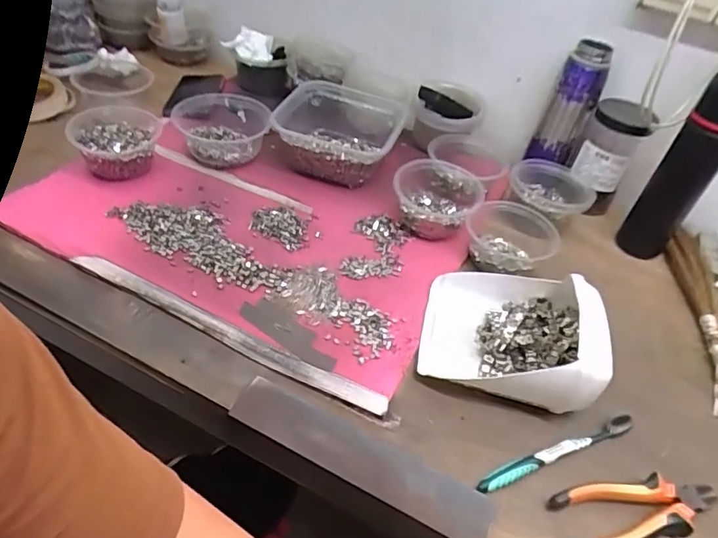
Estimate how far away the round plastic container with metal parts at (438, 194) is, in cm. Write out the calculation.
Edge pixels: (394, 191), (485, 191)
Real size across the line of sight: about 12.3 cm
Apparent size = 485 - 394 = 91 px
Focal length: about 530 px
Distance from the camera = focal length * real size / apparent size = 530 * 12.3 / 91 = 71.6 cm
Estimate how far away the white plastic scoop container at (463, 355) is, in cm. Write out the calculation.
Edge pixels: (419, 342), (612, 343)
Real size across the line of sight: about 20.3 cm
Apparent size = sqrt((612 - 419)^2 + (343 - 342)^2) = 193 px
Distance from the camera = focal length * real size / apparent size = 530 * 20.3 / 193 = 55.7 cm
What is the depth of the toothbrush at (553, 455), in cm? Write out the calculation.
Edge pixels: (476, 489), (632, 418)
Real size across the line of sight: about 16.2 cm
Apparent size = sqrt((632 - 476)^2 + (489 - 418)^2) = 171 px
Distance from the camera = focal length * real size / apparent size = 530 * 16.2 / 171 = 50.2 cm
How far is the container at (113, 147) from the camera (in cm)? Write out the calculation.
Edge pixels: (64, 131), (161, 130)
Real size across the line of sight: about 12.9 cm
Apparent size = sqrt((161 - 64)^2 + (131 - 130)^2) = 97 px
Distance from the camera = focal length * real size / apparent size = 530 * 12.9 / 97 = 70.5 cm
